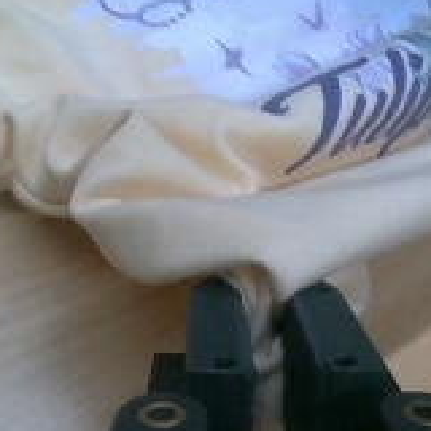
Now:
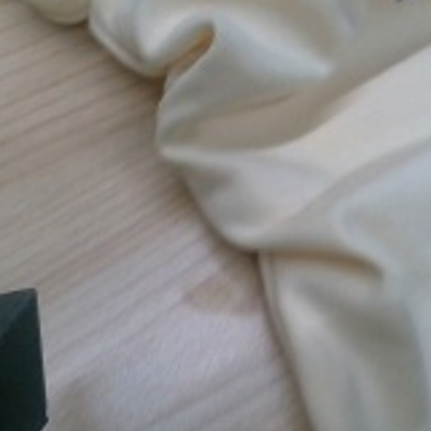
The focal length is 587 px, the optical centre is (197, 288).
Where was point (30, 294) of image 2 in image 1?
on the gripper
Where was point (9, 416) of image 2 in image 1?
on the gripper
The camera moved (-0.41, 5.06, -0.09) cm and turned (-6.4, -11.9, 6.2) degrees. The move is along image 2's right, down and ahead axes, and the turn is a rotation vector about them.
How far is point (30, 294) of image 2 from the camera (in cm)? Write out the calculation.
In image 1: it moves with the camera, so can't triangulate
Depth by eye ≈ 9.2 cm
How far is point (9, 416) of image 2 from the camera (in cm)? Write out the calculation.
In image 1: it moves with the camera, so can't triangulate
Depth by eye ≈ 8.2 cm
